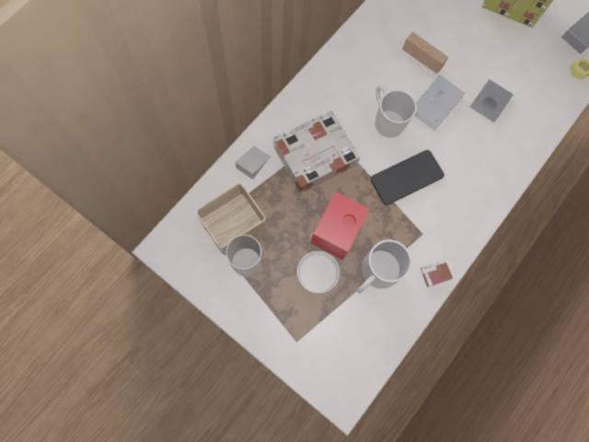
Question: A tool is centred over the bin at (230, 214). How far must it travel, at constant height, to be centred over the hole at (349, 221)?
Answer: 21.9 centimetres

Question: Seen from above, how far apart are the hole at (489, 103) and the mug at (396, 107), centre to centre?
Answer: 21.8 centimetres

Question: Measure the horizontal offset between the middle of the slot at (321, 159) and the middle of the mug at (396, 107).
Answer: 18.1 centimetres

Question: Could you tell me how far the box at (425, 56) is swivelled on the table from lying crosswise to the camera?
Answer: 39°

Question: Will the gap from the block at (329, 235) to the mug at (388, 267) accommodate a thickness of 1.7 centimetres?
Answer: yes

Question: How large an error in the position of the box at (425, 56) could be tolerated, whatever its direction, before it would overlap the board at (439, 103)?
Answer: 1.0 centimetres

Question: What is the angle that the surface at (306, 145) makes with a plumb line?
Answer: 90°

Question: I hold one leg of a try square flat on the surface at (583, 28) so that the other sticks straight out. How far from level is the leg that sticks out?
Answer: 90°

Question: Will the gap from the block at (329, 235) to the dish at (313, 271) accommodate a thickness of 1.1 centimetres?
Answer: no

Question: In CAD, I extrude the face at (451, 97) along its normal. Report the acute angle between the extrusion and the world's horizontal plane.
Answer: 90°

